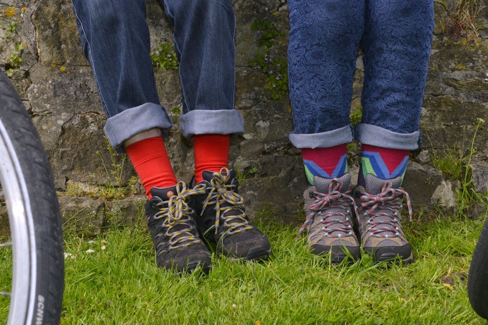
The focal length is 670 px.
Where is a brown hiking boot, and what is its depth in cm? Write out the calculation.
Position in the image: (331, 219)
Opposite edges: (326, 177), (337, 263)
Size in pixels = sqrt((337 - 326)^2 + (263 - 177)^2) = 87 px
True size ≈ 20.9 cm
Distance from the camera = focal length * true size / size in pixels = 670 * 20.9 / 87 = 161.0 cm
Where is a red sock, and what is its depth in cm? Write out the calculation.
Position in the image: (151, 164)
Opposite edges: (140, 140), (164, 186)
Size in pixels = sqrt((164 - 140)^2 + (186 - 140)^2) = 52 px
True size ≈ 12.3 cm
Distance from the camera = focal length * true size / size in pixels = 670 * 12.3 / 52 = 158.5 cm
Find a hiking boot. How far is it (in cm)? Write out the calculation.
Position in the image: (176, 231)
Opposite edges: (161, 188), (190, 271)
Size in pixels = sqrt((190 - 161)^2 + (271 - 188)^2) = 88 px
True size ≈ 20.4 cm
Distance from the camera = focal length * true size / size in pixels = 670 * 20.4 / 88 = 155.3 cm
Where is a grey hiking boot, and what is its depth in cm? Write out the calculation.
Position in the image: (227, 218)
Opposite edges: (202, 174), (251, 261)
Size in pixels = sqrt((251 - 202)^2 + (261 - 174)^2) = 100 px
True size ≈ 24.0 cm
Distance from the camera = focal length * true size / size in pixels = 670 * 24.0 / 100 = 160.8 cm
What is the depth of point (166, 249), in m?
1.535
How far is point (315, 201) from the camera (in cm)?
164.5
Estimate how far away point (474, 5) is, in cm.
183.7
